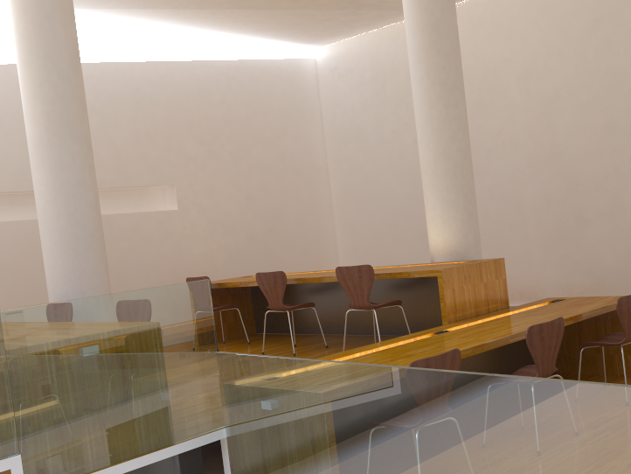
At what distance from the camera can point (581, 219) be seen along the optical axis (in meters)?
7.23

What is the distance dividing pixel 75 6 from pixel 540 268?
4.99m

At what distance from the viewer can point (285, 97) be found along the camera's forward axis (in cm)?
933

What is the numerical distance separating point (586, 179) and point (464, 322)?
267 cm

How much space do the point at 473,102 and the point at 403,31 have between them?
4.11 ft

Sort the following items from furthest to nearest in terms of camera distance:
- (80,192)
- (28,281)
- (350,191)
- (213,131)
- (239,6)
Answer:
(350,191)
(213,131)
(239,6)
(28,281)
(80,192)

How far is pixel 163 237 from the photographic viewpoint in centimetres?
806

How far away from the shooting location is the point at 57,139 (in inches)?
213

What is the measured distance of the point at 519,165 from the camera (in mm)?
7681

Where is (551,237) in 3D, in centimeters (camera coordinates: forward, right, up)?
(747, 230, 0)

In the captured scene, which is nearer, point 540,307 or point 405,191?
point 540,307

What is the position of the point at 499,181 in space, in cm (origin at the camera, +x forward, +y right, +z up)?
(787, 188, 57)

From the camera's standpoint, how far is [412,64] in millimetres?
6377

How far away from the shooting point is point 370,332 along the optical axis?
22.5 feet

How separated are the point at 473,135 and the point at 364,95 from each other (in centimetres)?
163

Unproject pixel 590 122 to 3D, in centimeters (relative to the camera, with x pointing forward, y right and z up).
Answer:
(710, 253, 105)

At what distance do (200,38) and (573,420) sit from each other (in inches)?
284

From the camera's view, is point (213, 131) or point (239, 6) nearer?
point (239, 6)

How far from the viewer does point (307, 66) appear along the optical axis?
31.5 ft

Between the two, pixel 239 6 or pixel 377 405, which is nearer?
pixel 377 405

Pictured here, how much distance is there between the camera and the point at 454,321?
535 cm

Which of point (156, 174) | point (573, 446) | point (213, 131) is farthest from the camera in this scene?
point (213, 131)

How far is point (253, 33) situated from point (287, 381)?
5941 millimetres
